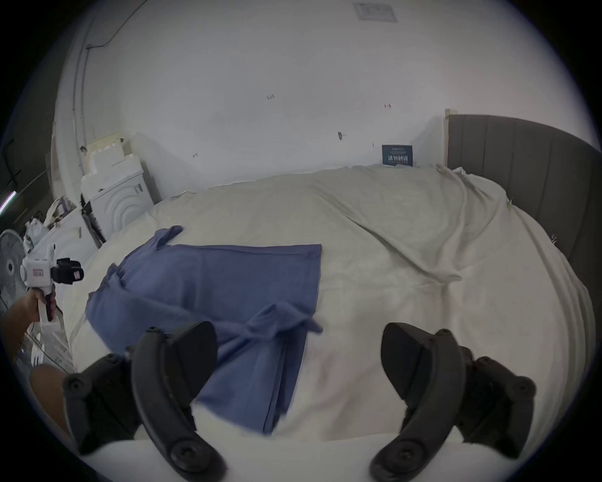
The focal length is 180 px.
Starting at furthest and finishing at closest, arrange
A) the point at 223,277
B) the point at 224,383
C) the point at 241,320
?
1. the point at 223,277
2. the point at 241,320
3. the point at 224,383

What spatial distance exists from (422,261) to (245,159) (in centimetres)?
106.6

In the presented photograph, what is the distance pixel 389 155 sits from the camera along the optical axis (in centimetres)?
81.1

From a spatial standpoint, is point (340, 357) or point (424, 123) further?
point (424, 123)

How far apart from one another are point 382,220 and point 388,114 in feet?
2.47

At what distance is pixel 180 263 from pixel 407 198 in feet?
1.90

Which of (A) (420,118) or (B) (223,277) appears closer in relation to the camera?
(B) (223,277)

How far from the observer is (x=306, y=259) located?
291mm

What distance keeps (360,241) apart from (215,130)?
1.13 meters

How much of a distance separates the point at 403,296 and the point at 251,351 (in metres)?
0.20

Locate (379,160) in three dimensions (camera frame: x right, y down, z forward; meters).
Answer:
(0.426, -0.434, 0.842)

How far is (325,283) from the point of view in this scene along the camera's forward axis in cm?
24.7

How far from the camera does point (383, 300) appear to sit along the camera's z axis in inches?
8.00

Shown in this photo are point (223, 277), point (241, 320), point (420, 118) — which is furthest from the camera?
point (420, 118)

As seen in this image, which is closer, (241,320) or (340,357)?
(340,357)

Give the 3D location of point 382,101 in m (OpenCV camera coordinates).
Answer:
(0.411, -0.706, 0.660)

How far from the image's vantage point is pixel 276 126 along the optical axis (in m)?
0.84

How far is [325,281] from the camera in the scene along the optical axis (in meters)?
0.25

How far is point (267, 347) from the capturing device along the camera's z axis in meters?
0.17

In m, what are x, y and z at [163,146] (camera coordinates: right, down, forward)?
(-1.094, -0.751, 1.006)

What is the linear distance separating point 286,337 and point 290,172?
3.114 feet

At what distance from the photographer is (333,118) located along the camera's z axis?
77.0 centimetres

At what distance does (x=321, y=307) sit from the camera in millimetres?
215
